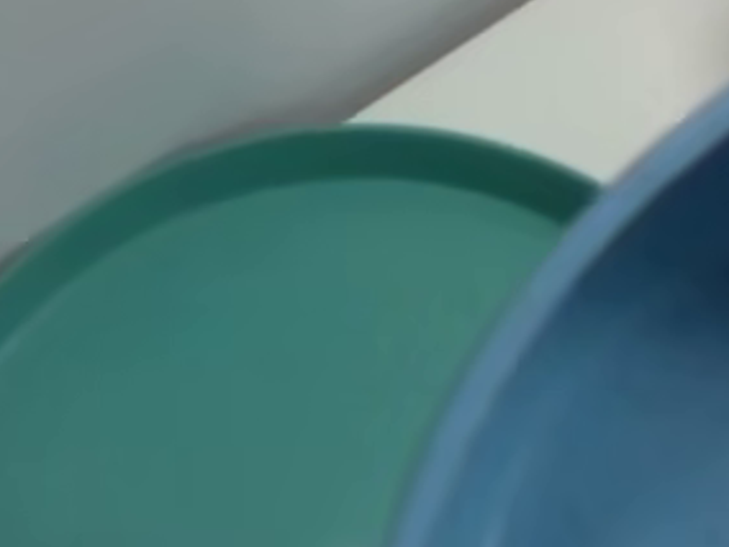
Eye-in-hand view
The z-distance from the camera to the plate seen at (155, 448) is 0.37 metres.
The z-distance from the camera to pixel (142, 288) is 0.39 metres.
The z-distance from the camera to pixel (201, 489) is 0.37 metres.
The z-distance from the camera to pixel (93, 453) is 0.37 metres.
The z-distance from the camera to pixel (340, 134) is 0.40 metres.
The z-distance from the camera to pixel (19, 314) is 0.39 metres.
